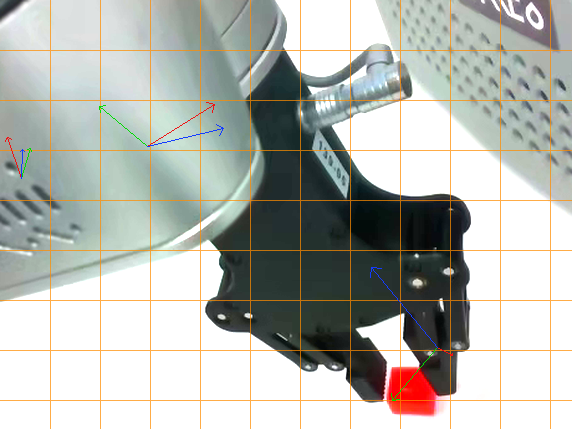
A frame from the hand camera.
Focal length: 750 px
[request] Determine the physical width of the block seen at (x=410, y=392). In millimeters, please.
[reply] Around 16 mm, I'd say.
